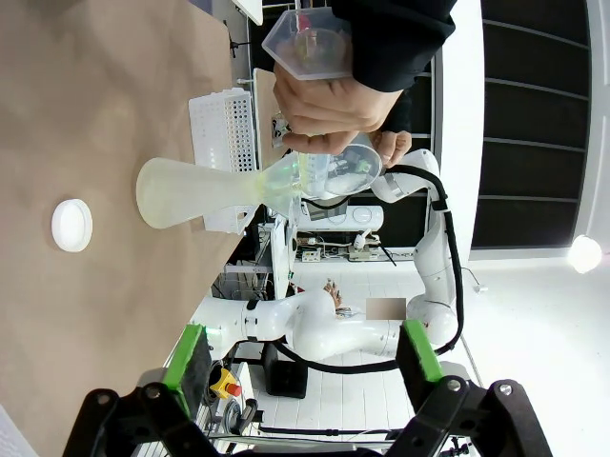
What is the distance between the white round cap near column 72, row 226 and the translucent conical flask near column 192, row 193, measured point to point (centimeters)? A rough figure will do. 17 centimeters
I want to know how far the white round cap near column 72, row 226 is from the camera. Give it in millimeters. 292 millimeters
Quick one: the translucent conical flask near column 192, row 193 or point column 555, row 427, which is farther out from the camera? point column 555, row 427
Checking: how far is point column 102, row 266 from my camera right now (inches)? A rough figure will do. 14 inches
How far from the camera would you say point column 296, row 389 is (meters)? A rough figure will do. 2.89 meters
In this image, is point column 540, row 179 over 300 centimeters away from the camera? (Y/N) Y
